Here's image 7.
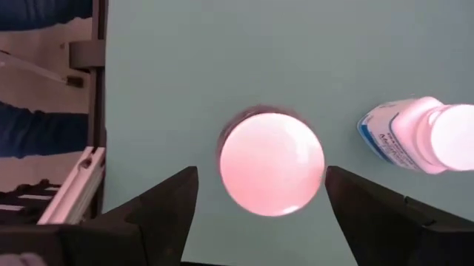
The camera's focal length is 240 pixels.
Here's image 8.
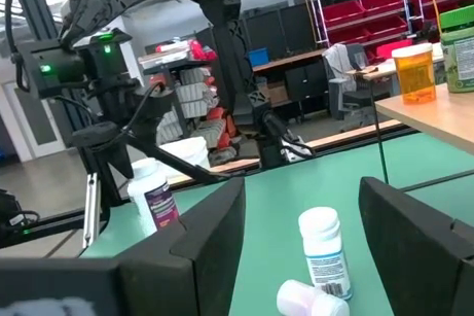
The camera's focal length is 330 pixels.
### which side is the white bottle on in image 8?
right

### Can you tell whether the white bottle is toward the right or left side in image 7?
right

